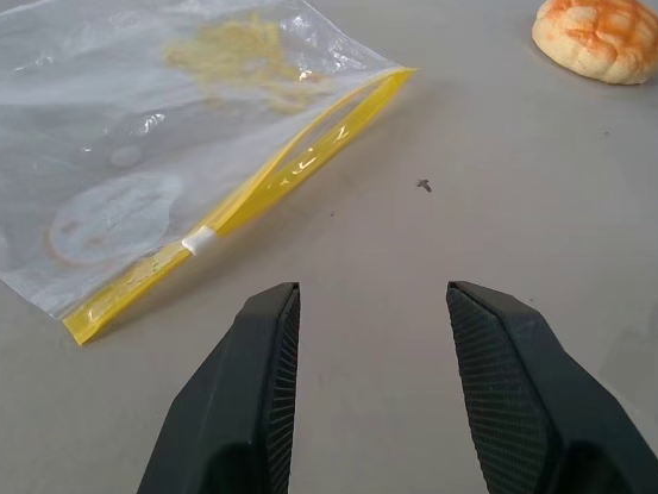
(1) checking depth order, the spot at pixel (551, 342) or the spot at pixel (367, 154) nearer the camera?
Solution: spot at pixel (551, 342)
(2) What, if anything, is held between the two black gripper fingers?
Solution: nothing
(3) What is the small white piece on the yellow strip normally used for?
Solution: opening and closing the bag
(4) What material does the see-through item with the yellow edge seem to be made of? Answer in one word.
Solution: plastic
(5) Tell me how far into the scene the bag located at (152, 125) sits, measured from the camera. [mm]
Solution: 223
